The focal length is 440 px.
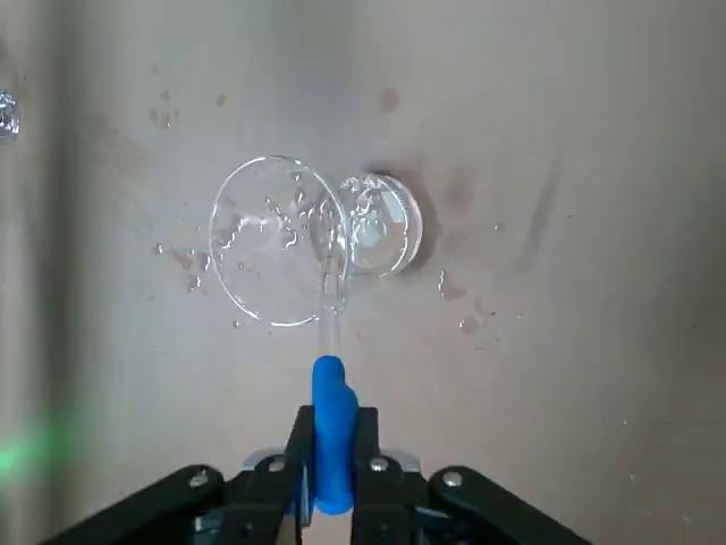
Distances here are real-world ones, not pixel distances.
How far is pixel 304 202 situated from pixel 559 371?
23.1 cm

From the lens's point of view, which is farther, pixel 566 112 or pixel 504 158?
pixel 504 158

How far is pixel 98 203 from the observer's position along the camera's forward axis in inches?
18.72

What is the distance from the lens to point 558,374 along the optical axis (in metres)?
0.298

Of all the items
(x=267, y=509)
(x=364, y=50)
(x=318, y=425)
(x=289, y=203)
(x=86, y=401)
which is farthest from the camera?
(x=86, y=401)

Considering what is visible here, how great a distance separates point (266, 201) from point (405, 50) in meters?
0.165

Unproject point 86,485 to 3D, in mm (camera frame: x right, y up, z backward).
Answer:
(-366, -278, -574)

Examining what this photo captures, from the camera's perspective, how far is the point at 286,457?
11.3cm

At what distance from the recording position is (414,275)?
1.086 feet

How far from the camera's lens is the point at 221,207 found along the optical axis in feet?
1.319

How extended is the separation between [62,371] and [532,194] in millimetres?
592

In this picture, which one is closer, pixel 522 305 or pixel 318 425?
pixel 318 425

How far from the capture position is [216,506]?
10.1 centimetres

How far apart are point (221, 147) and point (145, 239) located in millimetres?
139

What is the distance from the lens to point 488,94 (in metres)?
0.289

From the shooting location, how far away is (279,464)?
0.108m

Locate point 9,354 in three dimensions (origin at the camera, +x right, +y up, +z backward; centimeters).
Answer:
(-49.5, -11.2, -60.8)
